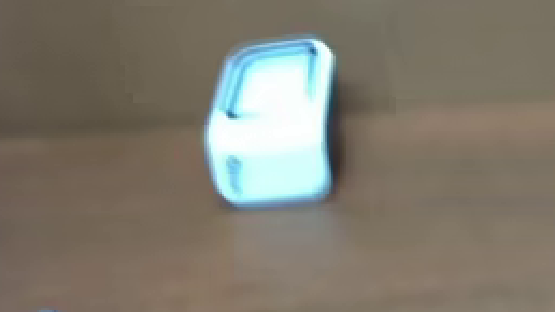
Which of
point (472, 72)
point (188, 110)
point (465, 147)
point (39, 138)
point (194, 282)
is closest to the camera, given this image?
point (194, 282)

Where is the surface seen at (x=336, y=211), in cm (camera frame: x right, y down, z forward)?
(4.5, 4.1, 51.9)

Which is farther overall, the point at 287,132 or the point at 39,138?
the point at 39,138

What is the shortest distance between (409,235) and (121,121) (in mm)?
416

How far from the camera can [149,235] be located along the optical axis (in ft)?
1.838

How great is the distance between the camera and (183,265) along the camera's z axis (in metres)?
0.510

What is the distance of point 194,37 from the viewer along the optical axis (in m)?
0.702

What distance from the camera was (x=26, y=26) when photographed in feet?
2.533

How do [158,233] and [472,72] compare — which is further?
[472,72]

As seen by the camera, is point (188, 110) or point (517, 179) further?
point (188, 110)

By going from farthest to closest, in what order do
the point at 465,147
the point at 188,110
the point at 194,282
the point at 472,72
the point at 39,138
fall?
the point at 39,138
the point at 188,110
the point at 472,72
the point at 465,147
the point at 194,282

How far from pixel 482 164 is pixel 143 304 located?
10.25 inches

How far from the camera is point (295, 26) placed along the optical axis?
0.656m

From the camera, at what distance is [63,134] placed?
81.3 centimetres

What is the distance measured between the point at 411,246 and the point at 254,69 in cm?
21.3

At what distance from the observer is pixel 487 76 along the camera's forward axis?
608mm

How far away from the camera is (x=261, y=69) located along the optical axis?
0.584 metres

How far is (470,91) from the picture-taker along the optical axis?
621 millimetres

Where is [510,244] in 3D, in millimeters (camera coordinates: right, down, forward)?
(148, 56, 429)

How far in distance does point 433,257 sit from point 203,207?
0.211 metres

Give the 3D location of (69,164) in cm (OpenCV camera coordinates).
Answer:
(-19.7, 0.6, 73.1)

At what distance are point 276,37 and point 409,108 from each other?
0.471ft

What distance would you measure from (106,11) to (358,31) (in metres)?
0.259
